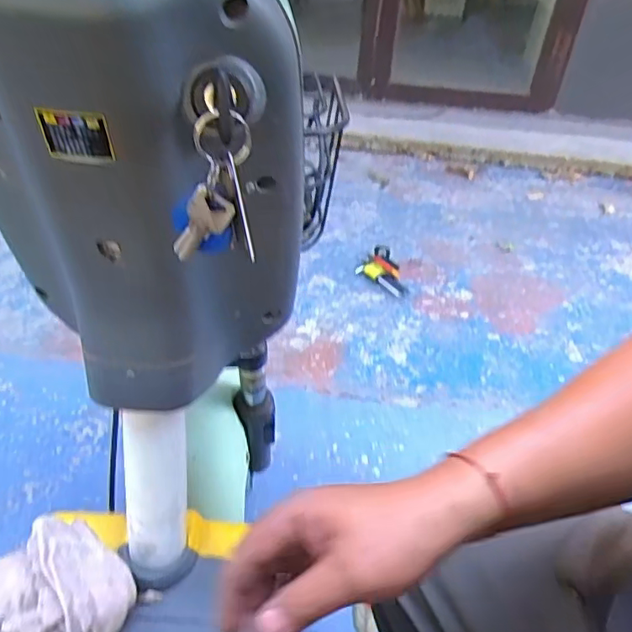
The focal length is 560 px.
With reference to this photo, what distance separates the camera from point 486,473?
13.72 inches

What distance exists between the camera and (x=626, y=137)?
7.222 feet

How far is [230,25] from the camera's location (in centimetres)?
26.0

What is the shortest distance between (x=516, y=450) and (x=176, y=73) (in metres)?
0.299

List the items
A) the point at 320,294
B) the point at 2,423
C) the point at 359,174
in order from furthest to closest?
1. the point at 359,174
2. the point at 320,294
3. the point at 2,423

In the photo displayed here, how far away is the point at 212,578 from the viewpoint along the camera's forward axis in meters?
0.504

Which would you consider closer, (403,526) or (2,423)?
(403,526)

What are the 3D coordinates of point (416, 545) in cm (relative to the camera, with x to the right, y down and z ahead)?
(5.8, 13.4, 32.5)

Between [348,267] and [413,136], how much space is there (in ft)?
3.119

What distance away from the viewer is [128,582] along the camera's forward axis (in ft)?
1.540

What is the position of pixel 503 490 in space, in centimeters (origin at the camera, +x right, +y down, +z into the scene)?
(11.8, 10.9, 35.1)

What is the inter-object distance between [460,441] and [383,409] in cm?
15.7

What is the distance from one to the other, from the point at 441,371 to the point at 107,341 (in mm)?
928

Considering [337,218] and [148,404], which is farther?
[337,218]

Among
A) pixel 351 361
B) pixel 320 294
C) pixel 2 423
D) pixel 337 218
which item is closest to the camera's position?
pixel 2 423

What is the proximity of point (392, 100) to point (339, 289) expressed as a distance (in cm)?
115.1

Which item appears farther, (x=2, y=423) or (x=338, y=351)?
(x=338, y=351)

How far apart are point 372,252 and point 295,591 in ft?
4.202

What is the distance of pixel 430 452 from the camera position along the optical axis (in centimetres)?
103.0

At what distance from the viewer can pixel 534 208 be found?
1824 mm

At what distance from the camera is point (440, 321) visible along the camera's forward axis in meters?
1.353

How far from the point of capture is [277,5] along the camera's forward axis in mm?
273

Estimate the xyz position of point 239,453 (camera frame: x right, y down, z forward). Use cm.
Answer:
(-8.9, 16.0, 65.2)
